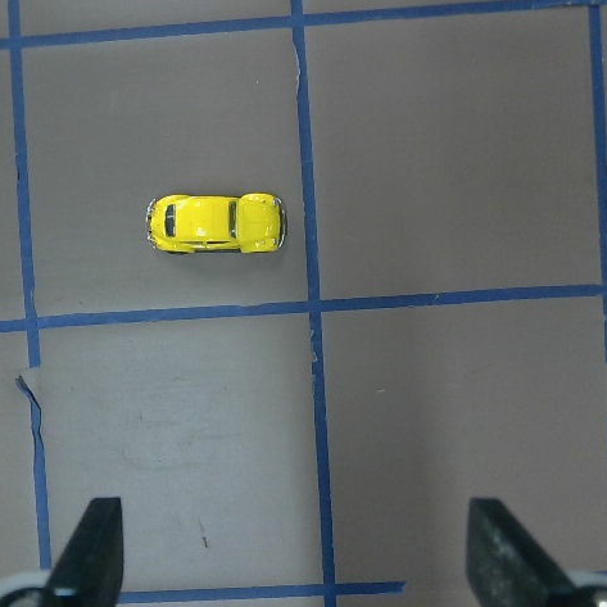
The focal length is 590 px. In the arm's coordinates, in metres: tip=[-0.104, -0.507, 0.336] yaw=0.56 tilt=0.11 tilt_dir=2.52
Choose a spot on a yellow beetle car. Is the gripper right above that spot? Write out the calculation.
Yellow beetle car: at (185, 225)
Where the gripper would land: (277, 367)
Gap right in the picture ~ -0.071 m
Gap up in the picture ~ 0.118 m
Picture right, in the arm's axes = (cos(yaw), sin(yaw)) = (cos(0.56), sin(0.56)) = (0.847, 0.531)
Picture up, in the arm's axes = (-sin(yaw), cos(yaw)) = (-0.531, 0.847)
Move = gap right * picture right + gap up * picture up = -0.071 * (0.847, 0.531) + 0.118 * (-0.531, 0.847) = (-0.123, 0.062) m
Target = tip + move = (-0.104, -0.507) + (-0.123, 0.062) = (-0.227, -0.445) m
Length of the move = sqrt((-0.123)**2 + 0.062**2) = 0.138 m
Lined up (within 0.02 m)? 0.138 >= 0.02, so no
